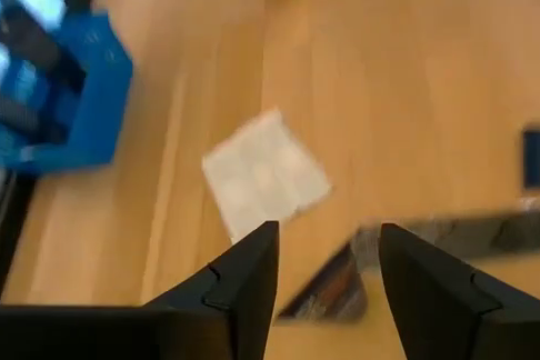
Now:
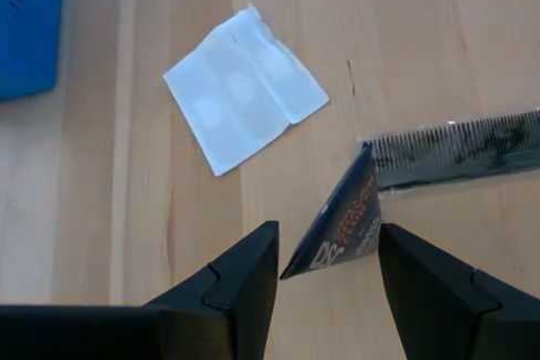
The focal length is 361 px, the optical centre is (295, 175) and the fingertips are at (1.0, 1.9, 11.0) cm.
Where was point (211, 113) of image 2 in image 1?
[237, 194]
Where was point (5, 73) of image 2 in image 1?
[79, 152]
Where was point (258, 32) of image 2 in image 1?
[280, 132]
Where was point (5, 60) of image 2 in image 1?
[82, 142]
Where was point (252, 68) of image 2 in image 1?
[272, 161]
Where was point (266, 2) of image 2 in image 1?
[290, 108]
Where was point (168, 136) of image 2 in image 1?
[199, 209]
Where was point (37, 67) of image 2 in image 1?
[101, 145]
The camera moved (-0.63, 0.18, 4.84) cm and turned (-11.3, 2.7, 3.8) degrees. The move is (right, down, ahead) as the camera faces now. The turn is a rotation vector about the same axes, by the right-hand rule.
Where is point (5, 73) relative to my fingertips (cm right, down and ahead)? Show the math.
Match in image 1: (79, 152)
Lens distortion: small
Without the rotation = (79, 152) rotated by (11.3, -2.7, -3.8) degrees = (45, 93)
Disparity in x = 45 - 5 = 40 px
Pixels from centre = 45 - 295 = -250 px
Depth = (focal length * move right - pixels from centre * move ahead) / disparity = (361 * (-0.63) - (-250) * 4.84) / 40 = (-227.43 - (-1210)) / 40 = 982.57 / 40 = 24.6 cm
Right of the camera ~ -20.1 cm
Down from the camera ~ -7.0 cm
Offset = (right, down, depth) - fingertips = (-20.1, -7.0, 24.6) - (1.0, 1.9, 11.0) = (-21.1, -8.9, 13.6) cm
Between the fingers? no
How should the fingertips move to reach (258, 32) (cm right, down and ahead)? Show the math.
Match in image 1: (280, 132)
Lens distortion: small
Without the rotation = (280, 132) rotated by (11.3, -2.7, -3.8) degrees = (256, 59)
Disparity in y = 59 - 32 = 27 px
Pixels from centre = 59 - 175 = -116 px
Depth = (focal length * move down - pixels from centre * move ahead) / disparity = (361 * 0.18 - (-116) * 4.84) / 27 = (64.98 - (-561.44)) / 27 = 626.42 / 27 = 23.2 cm
Right of the camera = (x - centre x) * depth / focal length = (258 - 295) * 23.2 / 361 = -2.4 cm
Down from the camera = (y - centre y) * depth / focal length = (32 - 175) * 23.2 / 361 = -9.2 cm
Offset = (right, down, depth) - fingertips = (-2.4, -9.2, 23.2) - (1.0, 1.9, 11.0) = (-3.4, -11.1, 12.2) cm
Between the fingers? no
